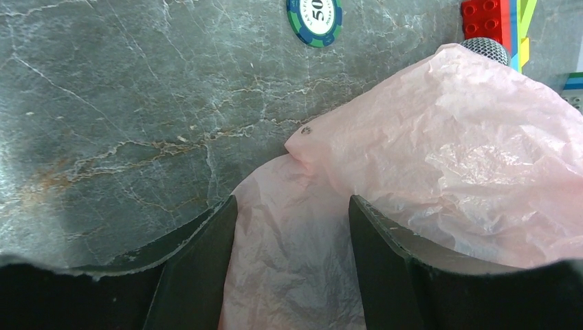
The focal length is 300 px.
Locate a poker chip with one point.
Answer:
(314, 12)

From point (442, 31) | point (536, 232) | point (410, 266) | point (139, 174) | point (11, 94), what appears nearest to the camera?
point (410, 266)

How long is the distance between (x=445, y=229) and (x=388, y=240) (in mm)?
71

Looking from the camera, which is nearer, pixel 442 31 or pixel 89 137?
pixel 89 137

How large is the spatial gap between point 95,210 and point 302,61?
12.5 cm

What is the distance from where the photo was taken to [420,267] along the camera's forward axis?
0.066 meters

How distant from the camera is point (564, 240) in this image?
0.459 ft

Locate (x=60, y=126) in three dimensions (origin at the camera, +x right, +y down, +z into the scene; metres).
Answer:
(-0.085, -0.014, 0.106)

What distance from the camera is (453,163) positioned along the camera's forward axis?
0.156m

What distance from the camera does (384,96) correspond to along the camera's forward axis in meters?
0.168

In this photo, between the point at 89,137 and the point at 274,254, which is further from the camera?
the point at 274,254

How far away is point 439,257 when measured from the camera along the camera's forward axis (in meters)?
0.075

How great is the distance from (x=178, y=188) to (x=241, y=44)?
2.97 inches

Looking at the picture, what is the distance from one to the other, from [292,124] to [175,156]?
0.067 m

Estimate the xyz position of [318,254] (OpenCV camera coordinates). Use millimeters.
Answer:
(11, 43, 144)

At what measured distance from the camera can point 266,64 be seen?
0.155m

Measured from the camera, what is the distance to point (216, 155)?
14.5 centimetres

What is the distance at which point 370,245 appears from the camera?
10.6 centimetres
